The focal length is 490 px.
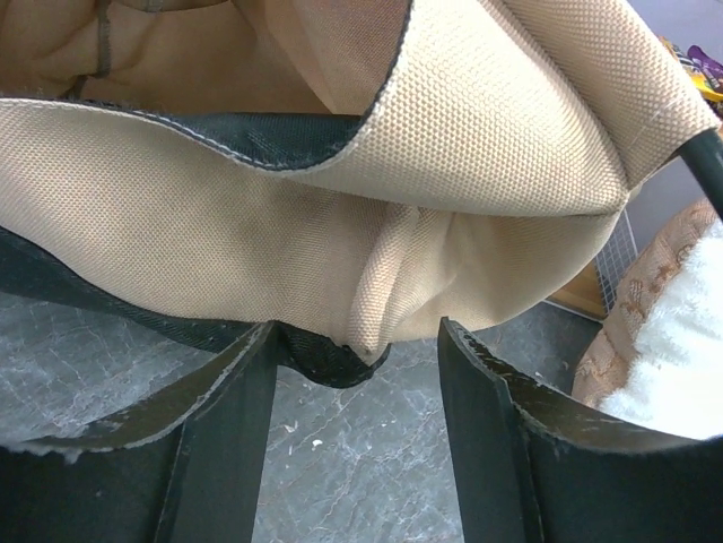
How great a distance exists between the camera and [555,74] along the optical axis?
0.281ft

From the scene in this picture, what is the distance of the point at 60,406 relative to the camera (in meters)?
0.354

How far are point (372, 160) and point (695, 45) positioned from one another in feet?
2.121

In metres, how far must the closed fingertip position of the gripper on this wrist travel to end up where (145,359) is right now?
0.308

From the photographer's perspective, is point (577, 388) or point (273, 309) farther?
point (577, 388)

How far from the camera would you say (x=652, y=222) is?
60.9 cm

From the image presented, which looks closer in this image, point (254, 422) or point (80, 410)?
point (254, 422)

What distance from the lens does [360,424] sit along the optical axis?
1.400 ft

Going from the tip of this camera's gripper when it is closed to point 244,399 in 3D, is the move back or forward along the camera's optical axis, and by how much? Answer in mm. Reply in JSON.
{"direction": "back", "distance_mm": 48}

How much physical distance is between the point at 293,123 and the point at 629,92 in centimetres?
5.9

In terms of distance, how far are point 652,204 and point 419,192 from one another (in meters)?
0.647

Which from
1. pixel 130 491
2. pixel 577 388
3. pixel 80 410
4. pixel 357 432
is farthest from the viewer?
pixel 577 388

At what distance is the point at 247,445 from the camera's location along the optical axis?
0.104 m

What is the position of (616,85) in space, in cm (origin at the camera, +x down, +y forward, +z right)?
(-3.1, 8.2, 4.3)

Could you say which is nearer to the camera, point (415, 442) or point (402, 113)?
point (402, 113)

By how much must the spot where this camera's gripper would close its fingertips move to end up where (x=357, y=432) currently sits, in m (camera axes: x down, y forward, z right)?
(0.120, 0.271, -0.003)

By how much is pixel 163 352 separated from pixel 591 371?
38.9cm

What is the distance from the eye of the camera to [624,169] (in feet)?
0.295

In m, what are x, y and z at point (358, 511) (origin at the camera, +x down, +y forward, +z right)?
(0.188, 0.380, -0.002)

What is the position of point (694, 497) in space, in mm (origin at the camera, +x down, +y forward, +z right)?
(18, 39, 27)

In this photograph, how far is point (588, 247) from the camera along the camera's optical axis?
0.366ft

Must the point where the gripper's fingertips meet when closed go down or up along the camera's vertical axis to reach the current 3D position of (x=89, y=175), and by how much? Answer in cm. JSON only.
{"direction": "up", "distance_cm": 4.0}

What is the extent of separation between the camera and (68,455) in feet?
0.134

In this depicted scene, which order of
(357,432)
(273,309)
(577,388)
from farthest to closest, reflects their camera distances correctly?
1. (577,388)
2. (357,432)
3. (273,309)

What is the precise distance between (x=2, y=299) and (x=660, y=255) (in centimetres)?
52.1

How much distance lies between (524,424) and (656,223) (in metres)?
0.640

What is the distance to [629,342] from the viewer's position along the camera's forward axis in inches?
16.42
